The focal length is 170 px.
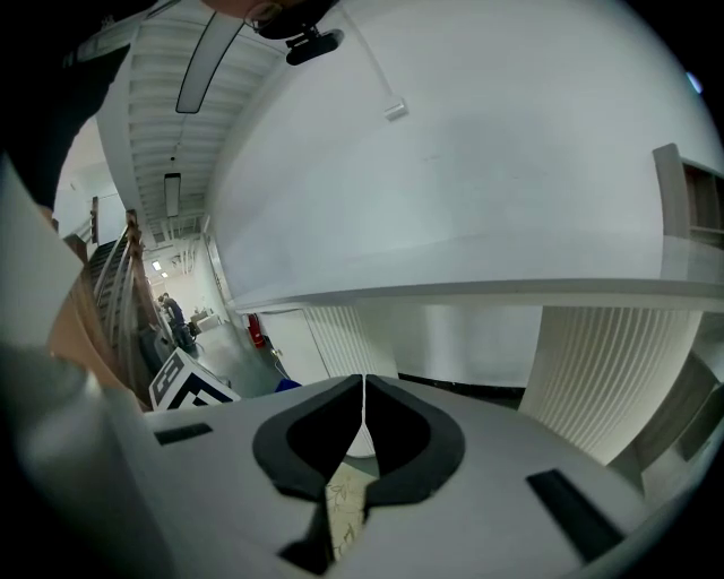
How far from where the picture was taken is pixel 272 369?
4.614ft

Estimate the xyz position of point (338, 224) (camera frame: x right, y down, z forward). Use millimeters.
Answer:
(-122, -326, 816)

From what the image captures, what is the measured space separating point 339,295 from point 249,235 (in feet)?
5.550

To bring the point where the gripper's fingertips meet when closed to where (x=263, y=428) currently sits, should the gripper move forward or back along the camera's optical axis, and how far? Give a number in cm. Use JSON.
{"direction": "back", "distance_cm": 5.7}

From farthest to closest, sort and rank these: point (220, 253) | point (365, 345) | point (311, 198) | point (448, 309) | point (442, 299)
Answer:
point (220, 253)
point (311, 198)
point (448, 309)
point (365, 345)
point (442, 299)

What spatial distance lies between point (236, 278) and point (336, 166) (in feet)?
6.855

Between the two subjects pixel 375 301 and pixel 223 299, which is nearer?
pixel 375 301

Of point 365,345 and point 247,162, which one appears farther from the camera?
point 247,162

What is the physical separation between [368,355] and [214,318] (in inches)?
217.25

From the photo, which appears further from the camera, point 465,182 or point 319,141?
point 319,141

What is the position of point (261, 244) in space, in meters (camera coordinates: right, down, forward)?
(-0.871, -0.387, 1.319)

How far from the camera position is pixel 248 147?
1063 millimetres

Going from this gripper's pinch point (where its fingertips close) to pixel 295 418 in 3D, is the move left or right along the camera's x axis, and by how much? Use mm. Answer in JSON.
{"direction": "left", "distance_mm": 21}

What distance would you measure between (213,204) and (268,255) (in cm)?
191.0

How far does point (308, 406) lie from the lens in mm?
68

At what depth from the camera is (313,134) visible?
70.7cm

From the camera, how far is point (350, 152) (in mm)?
650

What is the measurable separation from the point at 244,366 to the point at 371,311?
1.881m

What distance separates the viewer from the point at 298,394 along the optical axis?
79 millimetres

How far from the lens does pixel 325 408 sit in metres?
0.071

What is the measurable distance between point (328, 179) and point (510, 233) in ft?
2.676

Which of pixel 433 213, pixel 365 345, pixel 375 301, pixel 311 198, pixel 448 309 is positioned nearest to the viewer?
pixel 375 301

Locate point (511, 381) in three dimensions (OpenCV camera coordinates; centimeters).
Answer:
(66.4, 41.2, 56.5)

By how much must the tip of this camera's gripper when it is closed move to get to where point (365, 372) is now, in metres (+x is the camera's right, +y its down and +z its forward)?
(0.015, 0.185, 0.355)

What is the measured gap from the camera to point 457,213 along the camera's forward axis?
52.2cm

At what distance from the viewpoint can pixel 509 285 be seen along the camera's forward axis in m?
0.101

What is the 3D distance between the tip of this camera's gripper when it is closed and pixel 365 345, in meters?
0.360
